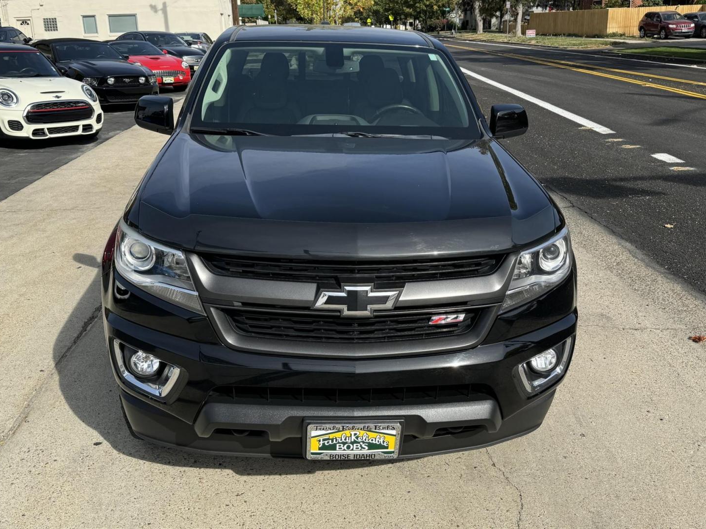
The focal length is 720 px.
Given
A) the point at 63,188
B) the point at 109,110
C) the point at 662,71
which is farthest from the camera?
the point at 662,71

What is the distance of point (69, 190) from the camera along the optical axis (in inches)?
330

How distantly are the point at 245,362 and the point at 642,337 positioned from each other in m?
2.93

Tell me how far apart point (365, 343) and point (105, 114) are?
1490 cm

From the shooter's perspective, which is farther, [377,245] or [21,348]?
[21,348]

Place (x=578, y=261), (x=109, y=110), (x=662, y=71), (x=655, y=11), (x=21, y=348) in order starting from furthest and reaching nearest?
(x=655, y=11), (x=662, y=71), (x=109, y=110), (x=578, y=261), (x=21, y=348)

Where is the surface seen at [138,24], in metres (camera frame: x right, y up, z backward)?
(-13.94, 15.59, -46.51)

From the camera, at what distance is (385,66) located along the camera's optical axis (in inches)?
169

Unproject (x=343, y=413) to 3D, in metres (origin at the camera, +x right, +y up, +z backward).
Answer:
(-0.03, -0.52, -2.51)

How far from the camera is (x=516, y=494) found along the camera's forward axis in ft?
9.78

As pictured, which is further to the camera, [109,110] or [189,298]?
[109,110]

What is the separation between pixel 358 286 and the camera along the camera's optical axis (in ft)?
8.26

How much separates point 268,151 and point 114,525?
1743mm

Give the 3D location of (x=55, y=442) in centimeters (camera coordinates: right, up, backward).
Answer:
(-137, -82, -329)

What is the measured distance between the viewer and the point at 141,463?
3149 mm

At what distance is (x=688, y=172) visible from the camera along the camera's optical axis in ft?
28.9

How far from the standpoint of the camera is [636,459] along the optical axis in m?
3.21

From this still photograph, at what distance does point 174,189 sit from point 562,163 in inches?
302

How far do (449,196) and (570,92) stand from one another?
15864 millimetres

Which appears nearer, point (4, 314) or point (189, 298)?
point (189, 298)

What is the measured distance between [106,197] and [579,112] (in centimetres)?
968

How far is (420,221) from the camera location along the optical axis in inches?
104

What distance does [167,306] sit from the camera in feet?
8.44
